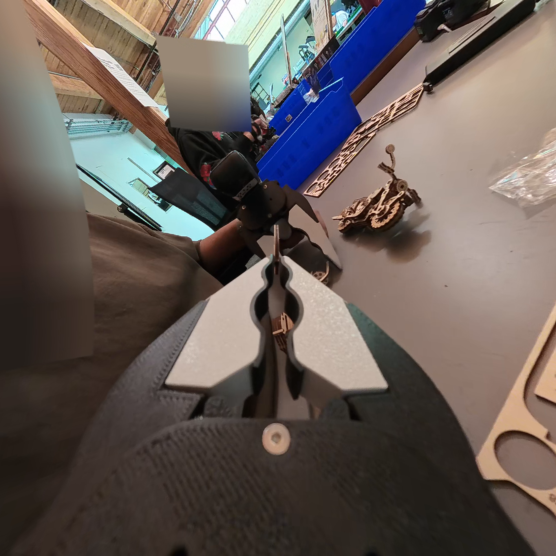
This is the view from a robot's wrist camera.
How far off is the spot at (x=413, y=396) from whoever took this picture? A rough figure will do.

6 centimetres

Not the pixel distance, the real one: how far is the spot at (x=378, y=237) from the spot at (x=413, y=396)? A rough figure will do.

24 centimetres

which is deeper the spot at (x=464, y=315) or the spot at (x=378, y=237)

the spot at (x=378, y=237)

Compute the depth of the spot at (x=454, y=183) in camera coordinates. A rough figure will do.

24 centimetres

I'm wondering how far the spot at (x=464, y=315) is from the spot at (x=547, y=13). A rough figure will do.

44 centimetres

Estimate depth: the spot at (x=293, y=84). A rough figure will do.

210 centimetres

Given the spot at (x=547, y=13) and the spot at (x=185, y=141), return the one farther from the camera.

the spot at (x=185, y=141)

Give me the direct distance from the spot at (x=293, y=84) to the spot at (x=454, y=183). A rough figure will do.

248 centimetres

